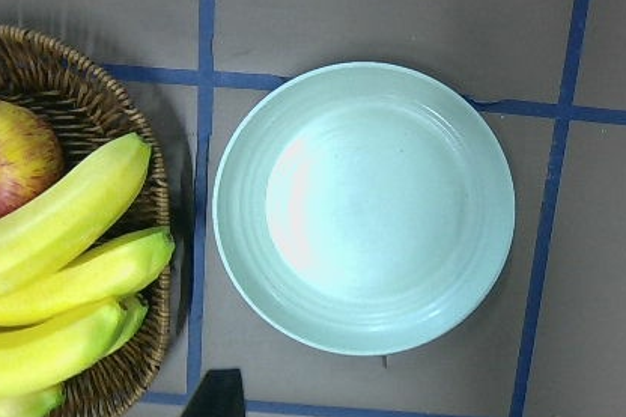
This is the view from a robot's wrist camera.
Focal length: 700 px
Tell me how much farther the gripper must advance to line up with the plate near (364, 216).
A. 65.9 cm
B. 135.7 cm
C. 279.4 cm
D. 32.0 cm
D.
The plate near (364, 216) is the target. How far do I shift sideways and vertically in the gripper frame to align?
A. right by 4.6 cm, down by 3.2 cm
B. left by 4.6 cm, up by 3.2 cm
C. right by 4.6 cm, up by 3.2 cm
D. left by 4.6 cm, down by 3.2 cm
D.
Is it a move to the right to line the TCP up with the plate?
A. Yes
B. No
B.
